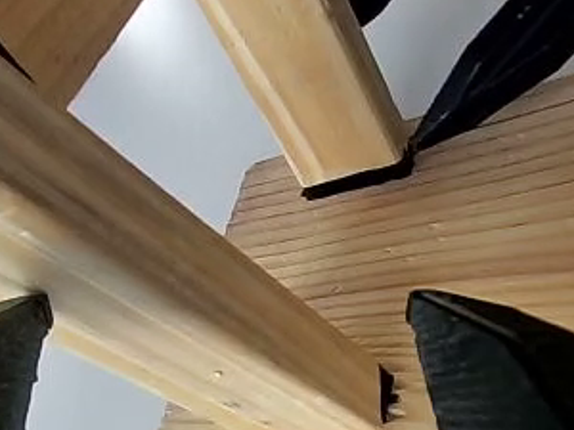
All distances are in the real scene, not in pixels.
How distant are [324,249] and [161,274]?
11.0cm

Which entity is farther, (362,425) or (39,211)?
(362,425)

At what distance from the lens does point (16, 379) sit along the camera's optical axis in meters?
0.073

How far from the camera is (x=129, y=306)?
0.316 ft

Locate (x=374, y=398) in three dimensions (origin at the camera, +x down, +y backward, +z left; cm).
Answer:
(4.6, -14.5, -2.1)

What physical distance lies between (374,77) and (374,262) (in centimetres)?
6.0

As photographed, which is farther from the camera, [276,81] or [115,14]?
[276,81]

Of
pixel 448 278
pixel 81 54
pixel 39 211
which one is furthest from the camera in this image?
pixel 448 278

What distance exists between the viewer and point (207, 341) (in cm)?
10.7

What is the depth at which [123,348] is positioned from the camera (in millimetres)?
110

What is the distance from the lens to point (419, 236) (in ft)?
0.612

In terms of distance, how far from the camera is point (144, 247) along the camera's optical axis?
9.4 centimetres

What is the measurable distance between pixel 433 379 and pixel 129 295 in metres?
0.052

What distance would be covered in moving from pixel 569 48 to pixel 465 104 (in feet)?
0.102

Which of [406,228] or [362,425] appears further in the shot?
[406,228]

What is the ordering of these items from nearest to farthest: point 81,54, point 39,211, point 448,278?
point 39,211
point 81,54
point 448,278

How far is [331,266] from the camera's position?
194 millimetres

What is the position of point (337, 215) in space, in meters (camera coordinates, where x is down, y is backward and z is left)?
(0.000, -0.211, -0.018)

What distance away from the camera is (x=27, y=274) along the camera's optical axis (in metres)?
0.090

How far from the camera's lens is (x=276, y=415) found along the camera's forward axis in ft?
0.445

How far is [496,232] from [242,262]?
0.294ft

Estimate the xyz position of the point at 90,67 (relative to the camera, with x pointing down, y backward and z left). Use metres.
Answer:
(-0.029, -0.114, 0.039)

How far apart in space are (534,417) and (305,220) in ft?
0.501
